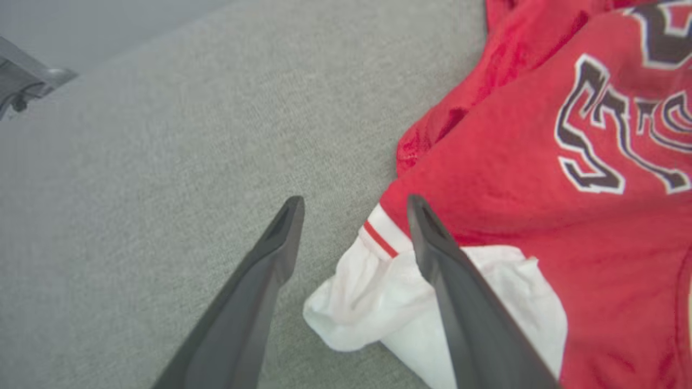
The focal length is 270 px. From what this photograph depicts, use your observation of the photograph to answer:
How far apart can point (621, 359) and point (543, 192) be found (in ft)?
0.265

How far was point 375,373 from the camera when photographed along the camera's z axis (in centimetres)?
12.6

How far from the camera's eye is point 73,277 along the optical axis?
6.12 inches

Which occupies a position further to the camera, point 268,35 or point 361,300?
point 268,35

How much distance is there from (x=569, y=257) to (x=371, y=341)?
103mm

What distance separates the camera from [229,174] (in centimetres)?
16.5

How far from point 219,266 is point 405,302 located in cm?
10.3

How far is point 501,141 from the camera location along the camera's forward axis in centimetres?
12.0

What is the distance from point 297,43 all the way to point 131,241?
0.177m

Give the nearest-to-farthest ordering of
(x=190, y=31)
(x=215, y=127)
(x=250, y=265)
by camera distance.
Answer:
1. (x=250, y=265)
2. (x=215, y=127)
3. (x=190, y=31)

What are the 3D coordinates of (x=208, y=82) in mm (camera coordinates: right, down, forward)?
(-102, -78, 195)

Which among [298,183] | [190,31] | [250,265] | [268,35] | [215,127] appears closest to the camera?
[250,265]

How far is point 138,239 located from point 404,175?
0.163 m

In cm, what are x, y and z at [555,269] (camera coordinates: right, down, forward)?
(10.1, 4.1, 12.3)

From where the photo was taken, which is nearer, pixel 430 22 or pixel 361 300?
pixel 361 300

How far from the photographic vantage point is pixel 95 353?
0.140 meters

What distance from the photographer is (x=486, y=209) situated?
0.121m

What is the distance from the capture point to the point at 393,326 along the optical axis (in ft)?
0.407

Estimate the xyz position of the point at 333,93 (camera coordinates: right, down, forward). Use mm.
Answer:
(-8, -63, 178)

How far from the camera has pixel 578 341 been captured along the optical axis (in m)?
0.113

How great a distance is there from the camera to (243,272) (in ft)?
0.228
